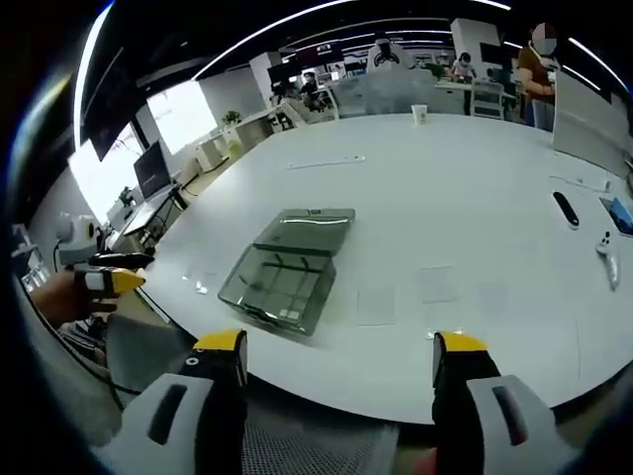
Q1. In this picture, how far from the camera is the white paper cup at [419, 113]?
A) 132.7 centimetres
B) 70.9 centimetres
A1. B)

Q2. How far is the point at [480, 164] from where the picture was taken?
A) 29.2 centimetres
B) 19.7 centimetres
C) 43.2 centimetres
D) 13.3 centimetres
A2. C)

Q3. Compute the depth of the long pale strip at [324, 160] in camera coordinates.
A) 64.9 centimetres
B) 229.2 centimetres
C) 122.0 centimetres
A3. A)

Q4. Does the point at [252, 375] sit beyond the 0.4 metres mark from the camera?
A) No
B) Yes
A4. A)

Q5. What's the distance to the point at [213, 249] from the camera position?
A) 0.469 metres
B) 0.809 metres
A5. A)

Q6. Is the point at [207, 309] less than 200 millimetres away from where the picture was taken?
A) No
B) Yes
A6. A)

